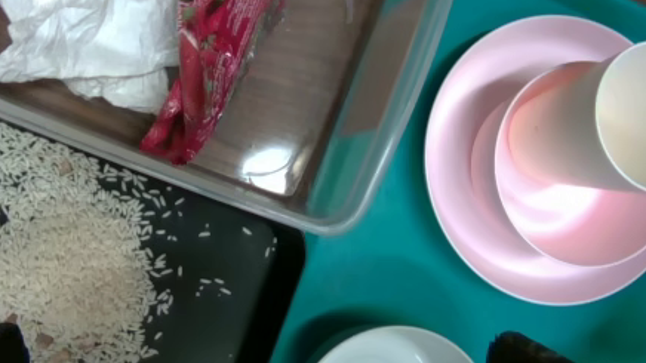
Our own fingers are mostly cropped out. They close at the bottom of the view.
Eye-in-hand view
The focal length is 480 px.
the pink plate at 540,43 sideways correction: 190 millimeters right.
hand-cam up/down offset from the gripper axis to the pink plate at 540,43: 13 millimeters up.
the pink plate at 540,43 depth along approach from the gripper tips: 260 millimeters.
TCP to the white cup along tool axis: 178 millimeters.
